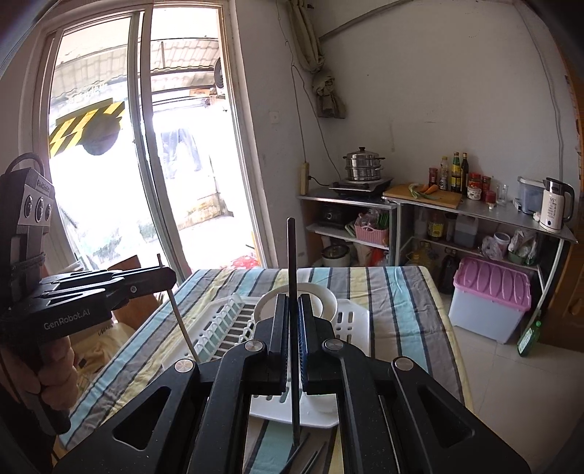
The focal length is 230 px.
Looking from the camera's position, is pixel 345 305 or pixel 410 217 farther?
pixel 410 217

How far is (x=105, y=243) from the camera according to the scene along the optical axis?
0.969 meters

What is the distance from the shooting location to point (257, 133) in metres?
1.302

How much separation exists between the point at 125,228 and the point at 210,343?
41.70 inches

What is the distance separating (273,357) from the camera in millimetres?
76

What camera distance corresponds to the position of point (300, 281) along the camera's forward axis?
0.605m

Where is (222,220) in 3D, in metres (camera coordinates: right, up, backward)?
(-1.035, 0.381, -3.340)

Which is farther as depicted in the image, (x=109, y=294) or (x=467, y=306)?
(x=467, y=306)

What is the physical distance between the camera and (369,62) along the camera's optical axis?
3.911ft

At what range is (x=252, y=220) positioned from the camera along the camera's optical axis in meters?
1.578

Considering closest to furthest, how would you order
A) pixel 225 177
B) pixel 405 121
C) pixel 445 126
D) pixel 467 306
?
pixel 467 306
pixel 445 126
pixel 405 121
pixel 225 177

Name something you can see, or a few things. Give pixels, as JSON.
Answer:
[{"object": "thin black chopstick", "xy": [291, 263]}]

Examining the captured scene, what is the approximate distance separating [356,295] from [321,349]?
0.471 metres

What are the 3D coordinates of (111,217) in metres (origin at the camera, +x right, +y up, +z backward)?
(-1.015, 0.153, -0.972)

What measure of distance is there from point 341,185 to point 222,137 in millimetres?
2298

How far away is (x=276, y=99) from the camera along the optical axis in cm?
129.6

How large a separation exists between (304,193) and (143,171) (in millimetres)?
1100

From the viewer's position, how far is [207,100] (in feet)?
9.056
